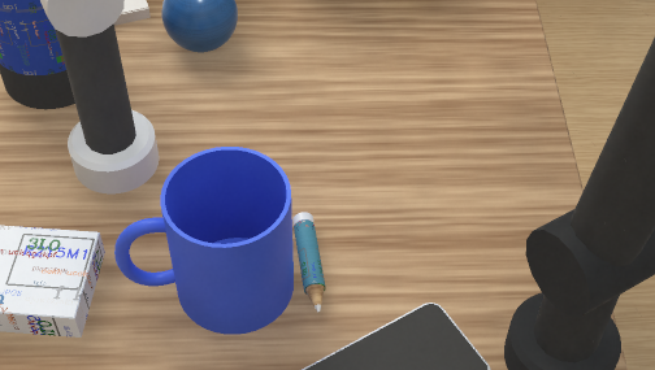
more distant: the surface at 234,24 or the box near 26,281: surface at 234,24
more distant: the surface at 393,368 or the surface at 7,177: surface at 7,177
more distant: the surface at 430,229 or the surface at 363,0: surface at 363,0
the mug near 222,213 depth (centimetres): 73
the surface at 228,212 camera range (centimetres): 73
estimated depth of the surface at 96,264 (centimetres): 73
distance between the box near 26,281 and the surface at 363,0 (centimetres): 42
